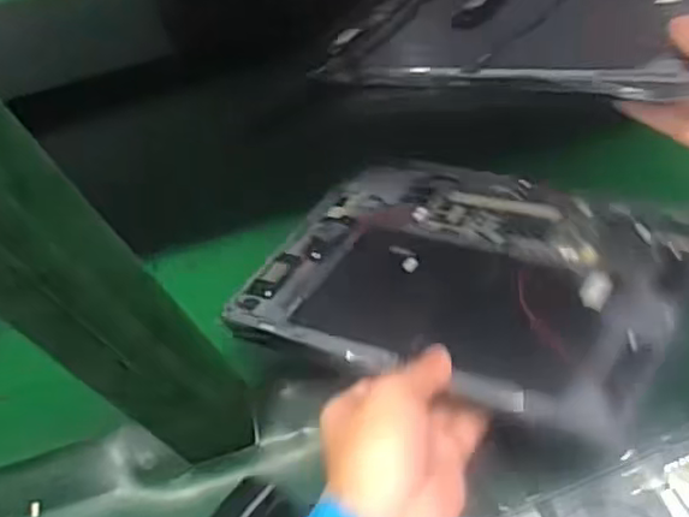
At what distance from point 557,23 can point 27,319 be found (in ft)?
0.964

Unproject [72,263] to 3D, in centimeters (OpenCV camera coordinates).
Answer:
(-9.8, 0.3, 31.8)

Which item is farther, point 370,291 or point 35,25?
point 35,25

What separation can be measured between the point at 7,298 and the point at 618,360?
0.265 metres

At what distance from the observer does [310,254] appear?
0.500 m

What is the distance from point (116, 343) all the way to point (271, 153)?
369 mm

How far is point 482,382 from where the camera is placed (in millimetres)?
380

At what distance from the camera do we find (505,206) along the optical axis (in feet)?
1.562

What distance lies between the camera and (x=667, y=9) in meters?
0.379

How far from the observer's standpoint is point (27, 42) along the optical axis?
69.4 centimetres

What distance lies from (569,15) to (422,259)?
162 mm

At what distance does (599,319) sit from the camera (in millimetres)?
384

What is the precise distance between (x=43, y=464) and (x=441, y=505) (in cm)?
29.8

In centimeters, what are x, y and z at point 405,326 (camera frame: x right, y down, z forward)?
(3.8, 3.9, 43.0)

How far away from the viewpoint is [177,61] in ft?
2.323

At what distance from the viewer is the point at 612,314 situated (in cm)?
38.4

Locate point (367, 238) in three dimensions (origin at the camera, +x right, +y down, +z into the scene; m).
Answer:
(0.019, -0.012, 0.497)

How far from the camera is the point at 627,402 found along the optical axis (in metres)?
0.338

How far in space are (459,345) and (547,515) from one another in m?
0.105
